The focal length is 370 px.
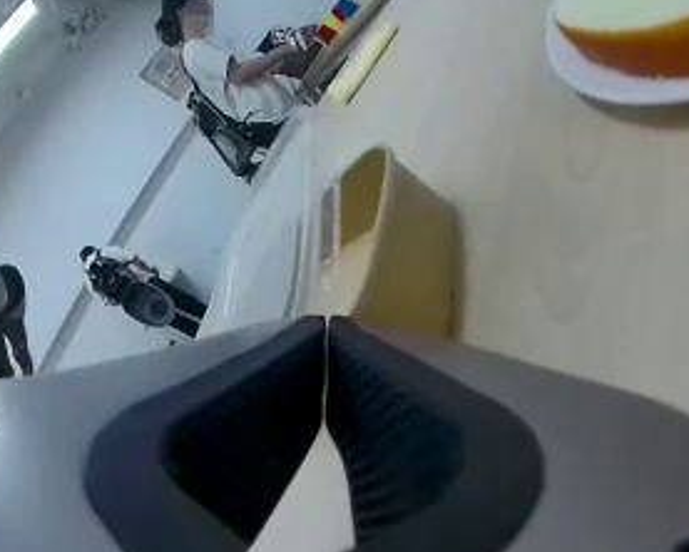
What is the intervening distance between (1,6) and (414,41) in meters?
3.74

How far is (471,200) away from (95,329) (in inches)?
176.49

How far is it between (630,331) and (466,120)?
16.2cm

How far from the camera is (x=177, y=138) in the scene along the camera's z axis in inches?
144.99

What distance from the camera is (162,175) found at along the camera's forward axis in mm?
3696

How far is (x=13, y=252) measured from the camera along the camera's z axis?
3.21 metres

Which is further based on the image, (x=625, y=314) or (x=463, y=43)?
(x=463, y=43)

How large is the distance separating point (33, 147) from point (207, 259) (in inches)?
88.48

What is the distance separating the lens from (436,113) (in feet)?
0.83

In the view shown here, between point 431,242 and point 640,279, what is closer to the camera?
point 640,279

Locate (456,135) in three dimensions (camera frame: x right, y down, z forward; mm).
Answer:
(71, -84, 218)

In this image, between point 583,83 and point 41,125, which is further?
point 41,125

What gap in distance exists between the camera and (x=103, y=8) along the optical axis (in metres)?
2.95

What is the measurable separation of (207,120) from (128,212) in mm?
2761

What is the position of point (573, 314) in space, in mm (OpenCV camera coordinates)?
(72, 16, 115)

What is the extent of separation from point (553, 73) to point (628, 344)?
0.434 ft

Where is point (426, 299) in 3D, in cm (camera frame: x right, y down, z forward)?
(3.2, 1.0, 15.4)

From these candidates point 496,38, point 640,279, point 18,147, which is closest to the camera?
point 640,279

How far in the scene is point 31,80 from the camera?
2.81 meters

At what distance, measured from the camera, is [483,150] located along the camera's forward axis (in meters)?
0.19

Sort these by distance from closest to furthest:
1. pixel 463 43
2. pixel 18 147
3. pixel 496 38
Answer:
pixel 496 38, pixel 463 43, pixel 18 147

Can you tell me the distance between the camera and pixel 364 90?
477mm

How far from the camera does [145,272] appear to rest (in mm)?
2955
